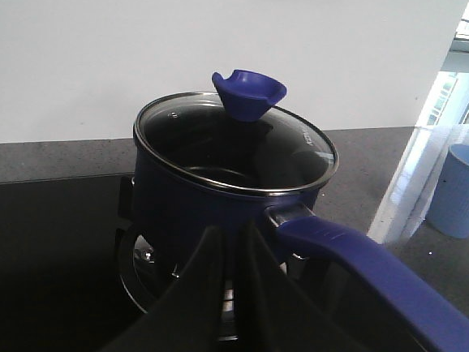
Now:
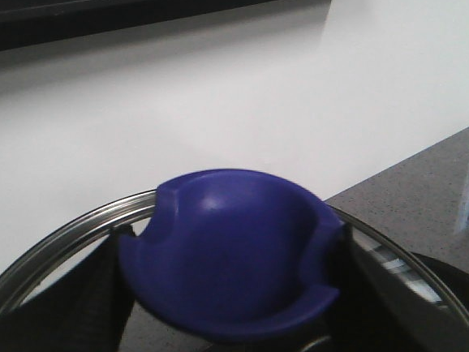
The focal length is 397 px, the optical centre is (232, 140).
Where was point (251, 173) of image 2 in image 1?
moved
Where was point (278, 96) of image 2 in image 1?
[242, 24]
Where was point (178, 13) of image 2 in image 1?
out of view
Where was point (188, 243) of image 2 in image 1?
moved
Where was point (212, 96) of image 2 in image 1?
[188, 0]
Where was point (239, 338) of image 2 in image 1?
on the gripper
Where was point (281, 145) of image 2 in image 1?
[234, 67]
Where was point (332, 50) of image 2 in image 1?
[296, 5]
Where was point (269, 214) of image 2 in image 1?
moved
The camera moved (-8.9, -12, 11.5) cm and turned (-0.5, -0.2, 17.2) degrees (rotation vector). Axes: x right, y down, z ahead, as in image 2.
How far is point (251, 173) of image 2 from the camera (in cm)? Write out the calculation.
Match in image 1: it moved, so can't triangulate
Depth by eye ≈ 12.8 cm
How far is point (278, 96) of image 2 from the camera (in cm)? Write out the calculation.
Match in image 1: (242, 24)
Lens distortion: small
With the camera's turn undone = (242, 24) rotated by (0.5, 0.2, -17.2) degrees = (208, 22)
Disparity in y = 22 - 96 = -74 px
Pixels from centre = 22 - 140 = -118 px
Depth = (focal length × move down - pixels from centre × move ahead) / disparity = (397 × (-12) - (-118) × 11.5) / (-74) = (-4764 - (-1357)) / (-74) = -3407 / (-74) = 46.0 cm
